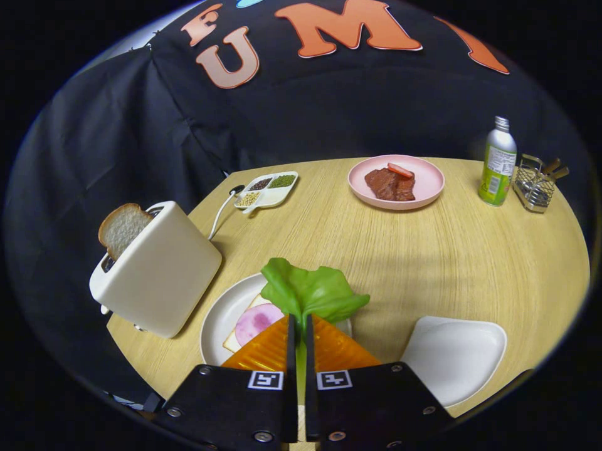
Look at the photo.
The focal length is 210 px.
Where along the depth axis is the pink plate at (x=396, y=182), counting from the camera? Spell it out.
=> thirty-six centimetres
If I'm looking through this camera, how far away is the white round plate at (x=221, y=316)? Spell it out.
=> twenty-five centimetres
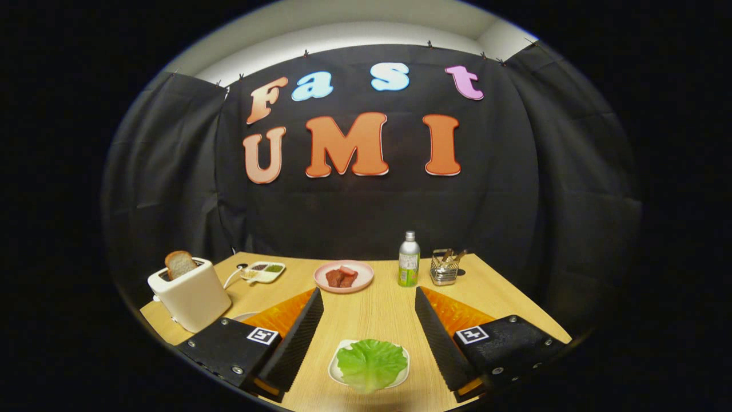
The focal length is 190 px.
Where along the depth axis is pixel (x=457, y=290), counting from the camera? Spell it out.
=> forty-seven centimetres
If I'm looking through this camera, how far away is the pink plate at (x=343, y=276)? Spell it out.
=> fifty-seven centimetres
